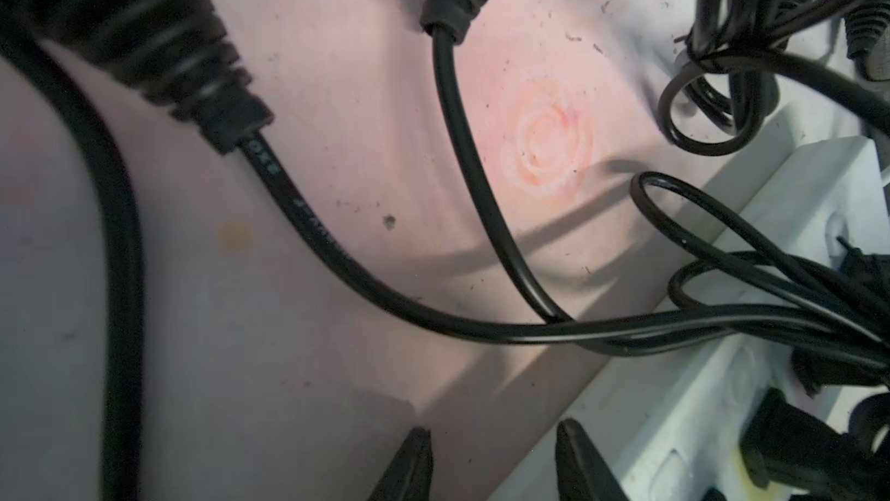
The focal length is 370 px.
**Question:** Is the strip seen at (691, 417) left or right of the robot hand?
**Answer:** right

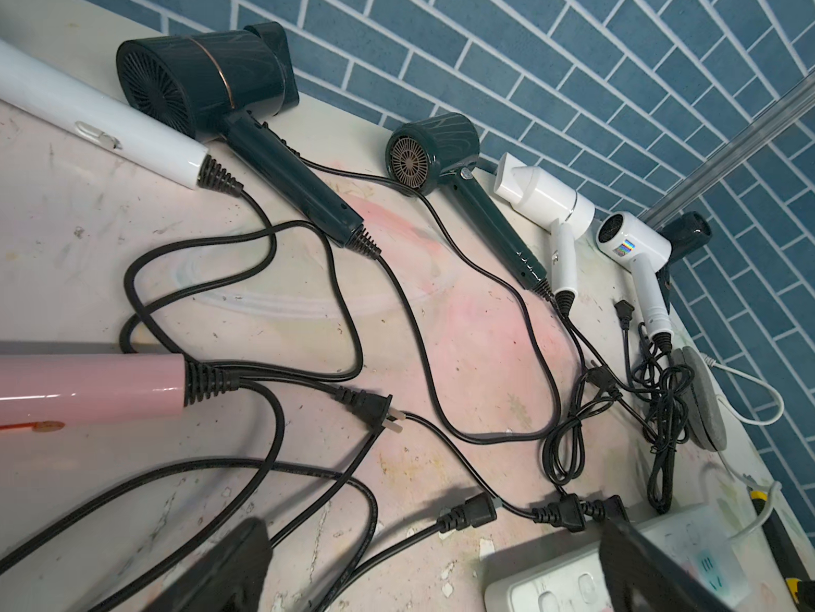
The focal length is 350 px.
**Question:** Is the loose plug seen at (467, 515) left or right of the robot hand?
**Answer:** right

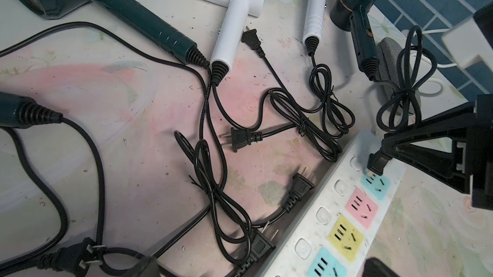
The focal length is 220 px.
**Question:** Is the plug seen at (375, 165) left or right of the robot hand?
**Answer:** right

